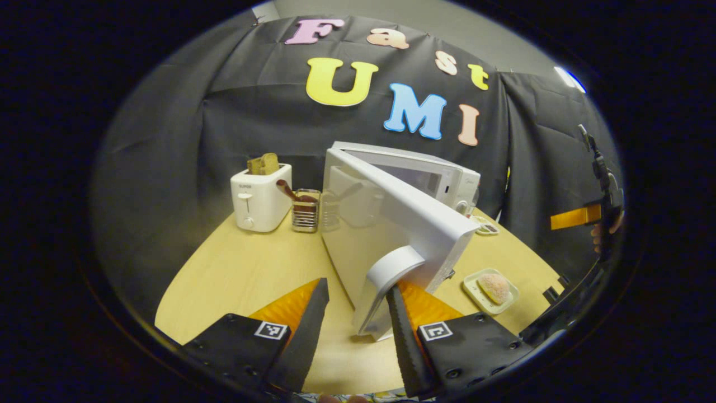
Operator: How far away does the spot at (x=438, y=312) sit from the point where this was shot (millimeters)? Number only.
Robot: 81
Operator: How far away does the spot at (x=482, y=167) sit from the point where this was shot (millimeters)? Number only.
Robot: 1097
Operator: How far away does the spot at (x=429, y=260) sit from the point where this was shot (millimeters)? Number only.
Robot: 112
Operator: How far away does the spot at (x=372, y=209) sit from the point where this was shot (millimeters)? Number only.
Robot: 189
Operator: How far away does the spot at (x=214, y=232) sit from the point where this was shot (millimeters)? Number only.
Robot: 424
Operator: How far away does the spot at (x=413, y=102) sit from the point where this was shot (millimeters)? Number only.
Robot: 835
